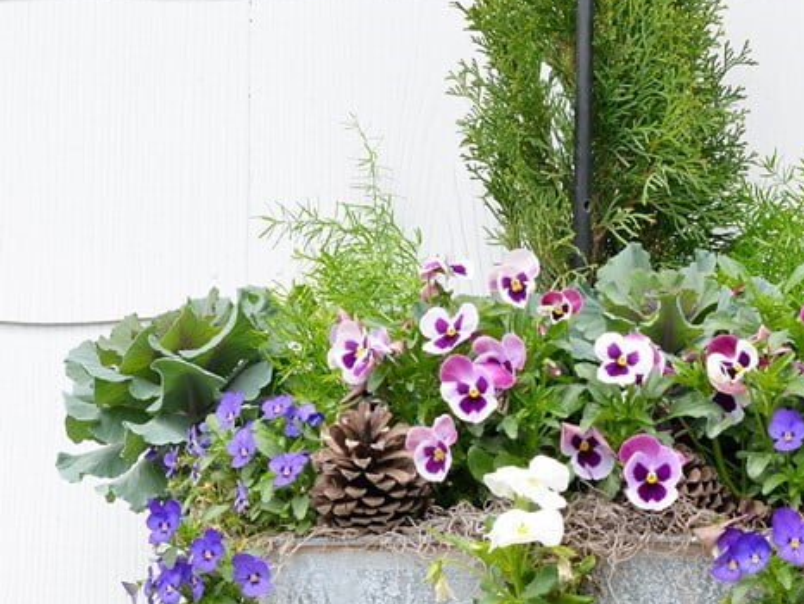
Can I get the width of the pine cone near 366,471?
0.3 feet
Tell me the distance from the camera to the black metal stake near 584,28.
6.7 feet
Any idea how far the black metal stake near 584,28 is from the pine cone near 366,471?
1.3 feet
